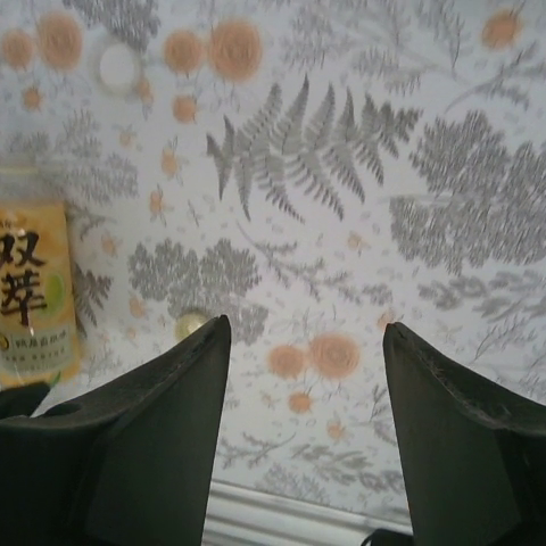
**The white cap sits on which side of the fingers, left or right?**
Left for the white cap.

**Given the gripper's current pointing direction, how far ahead of the fingertips is the white cap, in cm?**
25.5 centimeters.

